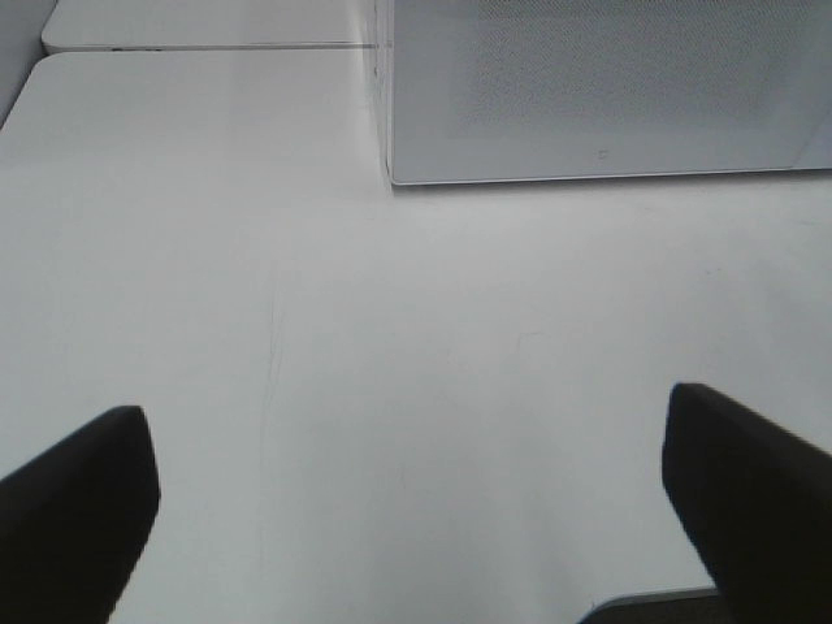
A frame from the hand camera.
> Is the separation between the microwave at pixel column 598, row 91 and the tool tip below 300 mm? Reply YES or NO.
NO
